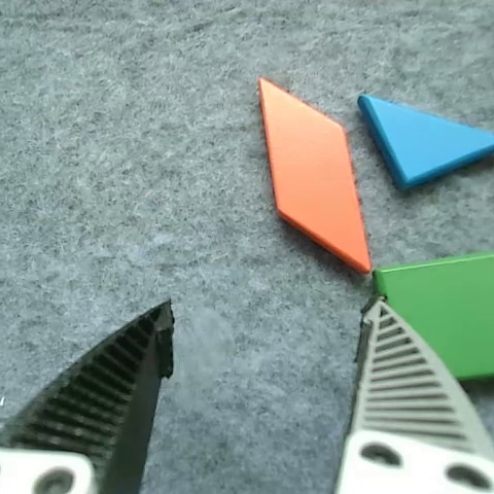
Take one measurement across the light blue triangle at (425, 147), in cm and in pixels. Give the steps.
Actual span ≈ 2.3 cm
Opposite edges: (414, 186), (435, 115)
Span in the image = √((435 − 414)² + (186 − 115)²) = 74 px
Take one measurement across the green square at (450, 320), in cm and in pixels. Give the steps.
Actual span ≈ 3.4 cm
Opposite edges: (441, 258), (459, 378)
Span in the image = √((459 − 441)² + (378 − 258)²) = 121 px
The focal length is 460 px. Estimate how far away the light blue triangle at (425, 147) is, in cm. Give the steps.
Depth = focal length × actual span ÷ span in the image = 460 × 2.3 ÷ 74 = 14.3 cm
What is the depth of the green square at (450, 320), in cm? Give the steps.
Depth = focal length × actual span ÷ span in the image = 460 × 3.4 ÷ 121 = 12.9 cm
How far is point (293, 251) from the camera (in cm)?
15.4
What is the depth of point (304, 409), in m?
0.14
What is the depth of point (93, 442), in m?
0.08
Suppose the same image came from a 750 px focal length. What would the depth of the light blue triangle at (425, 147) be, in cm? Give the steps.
Depth = focal length × actual span ÷ span in the image = 750 × 2.3 ÷ 74 = 23.3 cm
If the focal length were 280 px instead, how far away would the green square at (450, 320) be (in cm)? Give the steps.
Depth = focal length × actual span ÷ span in the image = 280 × 3.4 ÷ 121 = 7.9 cm
